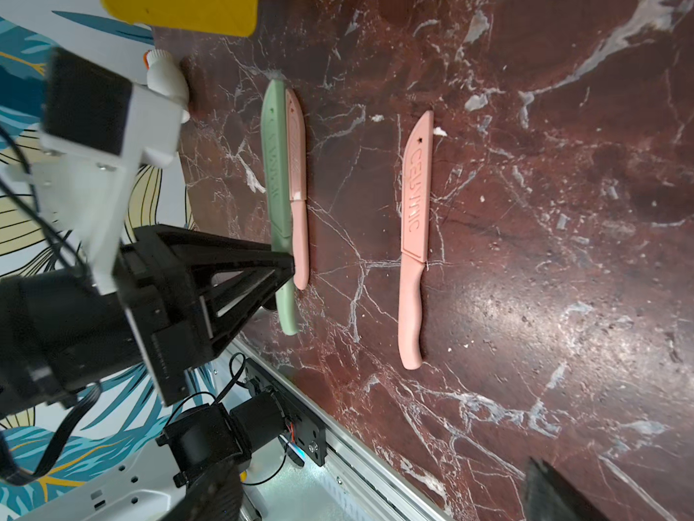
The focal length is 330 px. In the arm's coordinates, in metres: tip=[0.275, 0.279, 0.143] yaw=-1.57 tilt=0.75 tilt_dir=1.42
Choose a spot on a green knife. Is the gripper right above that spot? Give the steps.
Green knife: pixel (272, 109)
Where the gripper would land: (543, 321)
Error right in the image ≈ -0.171 m
Error up in the image ≈ 0.107 m
Image right, in the arm's axes = (cos(yaw), sin(yaw)) = (cos(-1.57), sin(-1.57)) = (0.001, -1.000)
Image up, in the arm's axes = (-sin(yaw), cos(yaw)) = (1.000, 0.001)
Move = error right · image right + error up · image up = -0.171 · (0.001, -1.000) + 0.107 · (1.000, 0.001) = (0.107, 0.171) m
New position = tip + move = (0.275, 0.279) + (0.107, 0.171) = (0.382, 0.450) m
Distance to move = √(0.107² + 0.171²) = 0.202 m
Lined up (within 0.02 m)? 0.202 ≥ 0.02, so no
